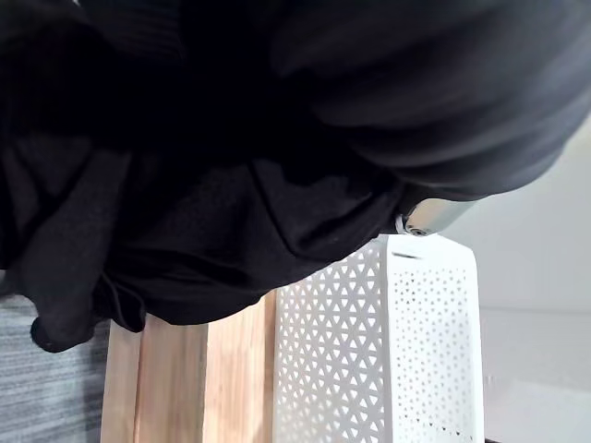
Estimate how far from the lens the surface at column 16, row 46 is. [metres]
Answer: 0.063
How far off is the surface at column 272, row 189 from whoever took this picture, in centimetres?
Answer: 7.8
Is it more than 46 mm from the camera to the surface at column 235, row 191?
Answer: yes
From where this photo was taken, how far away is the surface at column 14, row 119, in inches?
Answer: 2.6
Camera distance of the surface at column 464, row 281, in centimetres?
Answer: 41.0
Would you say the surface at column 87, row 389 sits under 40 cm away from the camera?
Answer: no
